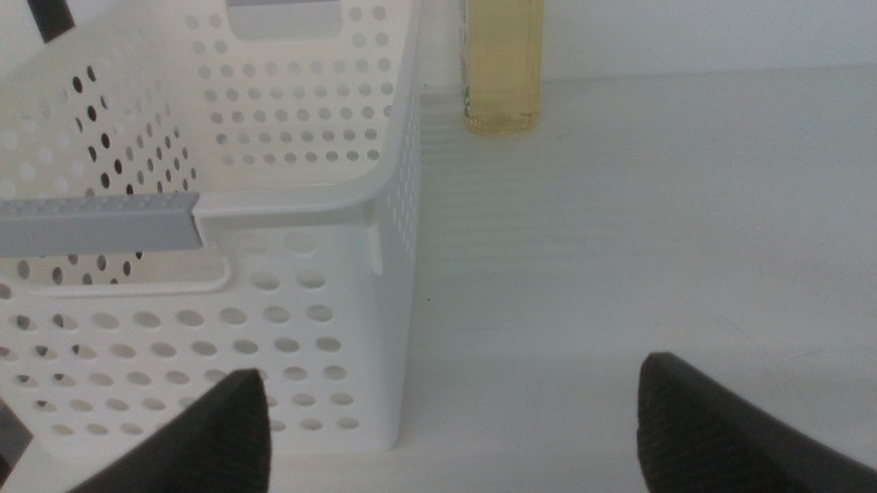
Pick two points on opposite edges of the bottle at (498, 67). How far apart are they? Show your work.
True span ≈ 6.5 cm
Edges: (462, 67), (540, 67)
Span in the image = 540 - 462 = 78 px
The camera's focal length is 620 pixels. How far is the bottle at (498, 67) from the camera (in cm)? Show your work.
Distance = focal length × true span / span in the image = 620 × 6.5 / 78 = 51.7 cm
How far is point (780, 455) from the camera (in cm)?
8.0
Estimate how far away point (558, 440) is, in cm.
27.4
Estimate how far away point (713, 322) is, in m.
0.325
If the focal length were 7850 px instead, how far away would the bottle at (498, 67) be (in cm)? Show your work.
Distance = focal length × true span / span in the image = 7850 × 6.5 / 78 = 654.2 cm
